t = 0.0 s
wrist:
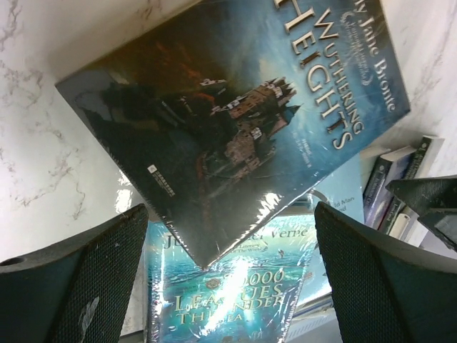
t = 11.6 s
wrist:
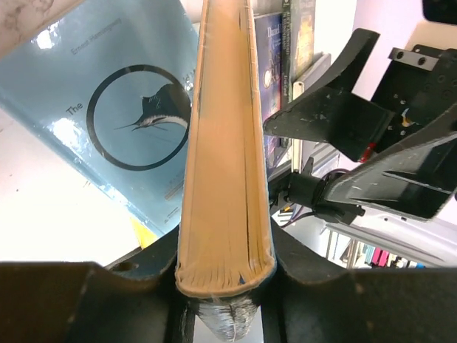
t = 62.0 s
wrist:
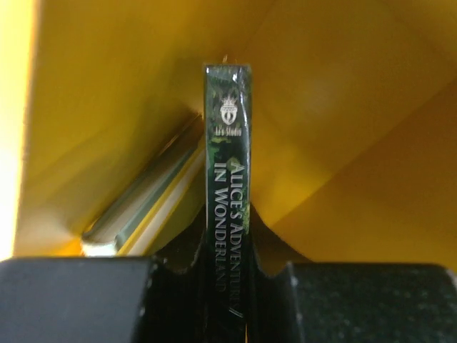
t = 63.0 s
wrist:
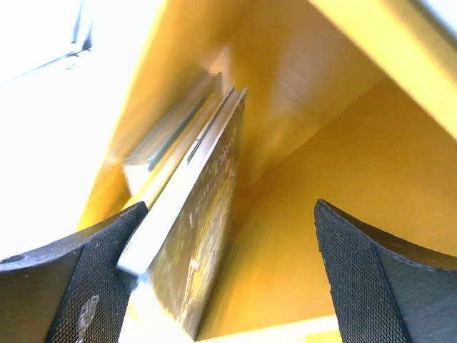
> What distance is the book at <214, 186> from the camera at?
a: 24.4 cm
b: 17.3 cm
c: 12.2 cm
b
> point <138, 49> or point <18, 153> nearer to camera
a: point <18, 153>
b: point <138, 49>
b
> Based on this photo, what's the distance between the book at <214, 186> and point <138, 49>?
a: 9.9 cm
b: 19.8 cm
a
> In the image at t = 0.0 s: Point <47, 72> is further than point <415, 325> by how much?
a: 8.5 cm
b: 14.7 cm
a
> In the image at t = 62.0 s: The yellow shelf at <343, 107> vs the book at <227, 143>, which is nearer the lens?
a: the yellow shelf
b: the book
b
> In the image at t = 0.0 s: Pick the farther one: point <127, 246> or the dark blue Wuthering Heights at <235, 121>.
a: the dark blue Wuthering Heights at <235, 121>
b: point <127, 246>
a
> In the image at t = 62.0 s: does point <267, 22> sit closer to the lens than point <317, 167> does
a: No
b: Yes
b
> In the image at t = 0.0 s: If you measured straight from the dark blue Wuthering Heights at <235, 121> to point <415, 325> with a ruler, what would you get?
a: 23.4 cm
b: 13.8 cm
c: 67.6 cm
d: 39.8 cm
b
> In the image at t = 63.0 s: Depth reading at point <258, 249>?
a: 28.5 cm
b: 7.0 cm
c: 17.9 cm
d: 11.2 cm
a
